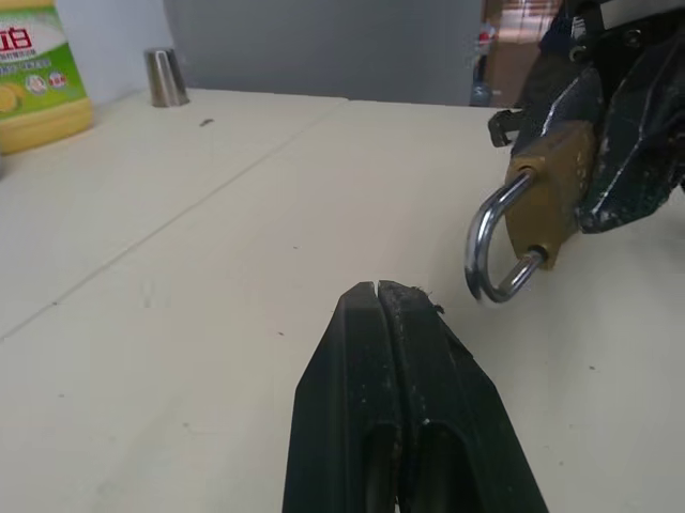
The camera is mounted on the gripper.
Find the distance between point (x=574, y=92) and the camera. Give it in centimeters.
11.0 cm.
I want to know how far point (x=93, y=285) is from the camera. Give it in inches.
10.6 in.
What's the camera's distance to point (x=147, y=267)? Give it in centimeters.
28.4 cm.
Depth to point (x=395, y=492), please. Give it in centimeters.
6.1 cm.
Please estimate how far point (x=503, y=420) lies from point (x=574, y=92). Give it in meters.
0.091 m.
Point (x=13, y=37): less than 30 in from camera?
Yes.
